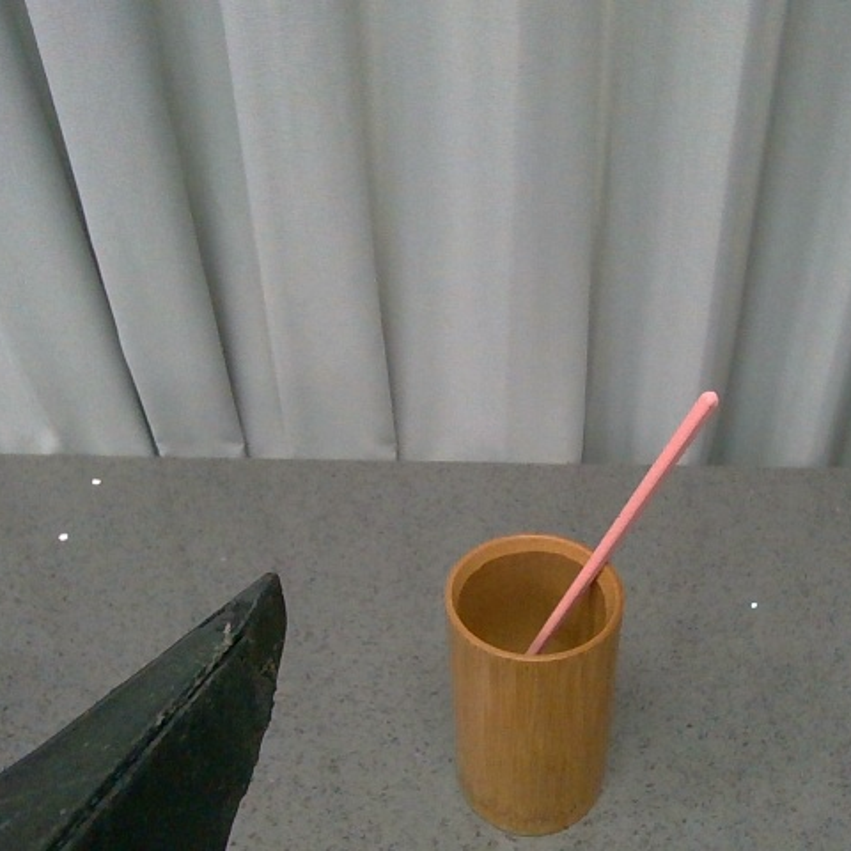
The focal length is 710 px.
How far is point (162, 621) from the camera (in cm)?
47.5
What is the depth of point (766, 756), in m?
0.388
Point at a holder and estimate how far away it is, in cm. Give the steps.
Location: (534, 727)
Edges: (452, 685), (612, 685)
Apparent span = 612 - 452 = 160 px
Real span ≈ 7.2 cm
Depth = focal length · real span / apparent span = 710 · 7.2 / 160 = 31.9 cm
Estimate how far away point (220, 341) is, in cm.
60.8
